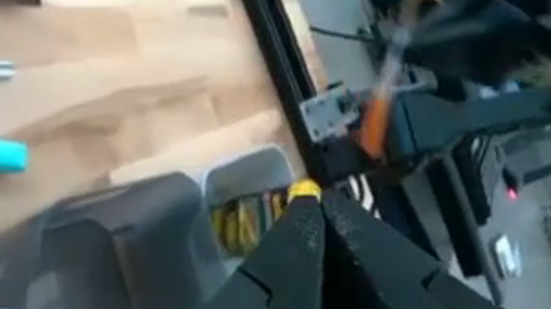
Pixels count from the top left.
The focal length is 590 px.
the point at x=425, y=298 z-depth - 6.8 centimetres
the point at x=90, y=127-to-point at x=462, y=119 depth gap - 23.1 centimetres
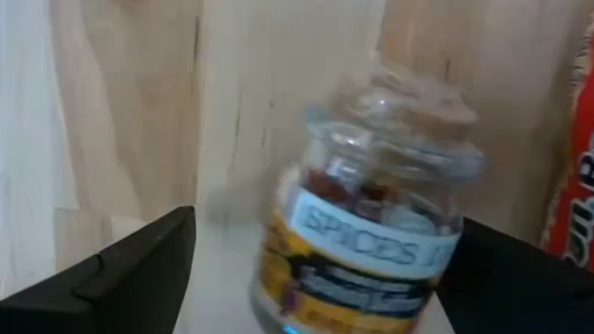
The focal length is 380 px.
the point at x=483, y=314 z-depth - 8.2 centimetres
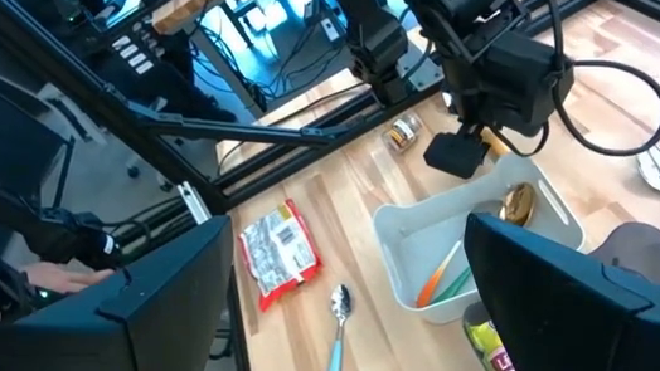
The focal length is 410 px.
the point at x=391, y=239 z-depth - 51.9 centimetres
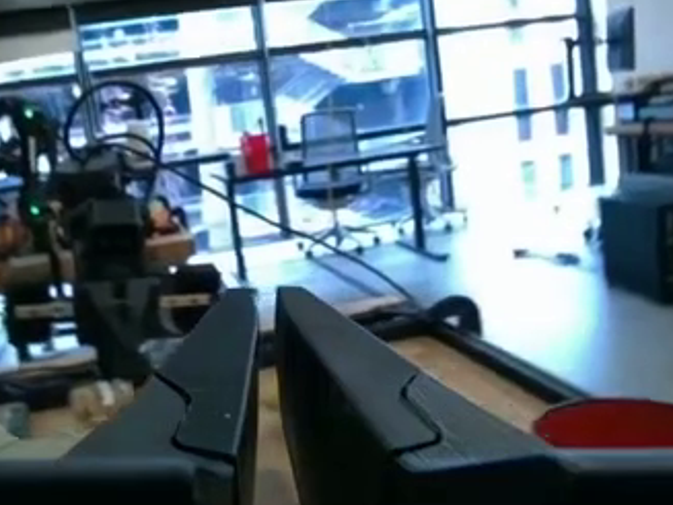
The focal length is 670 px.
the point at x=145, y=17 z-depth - 447.0 centimetres
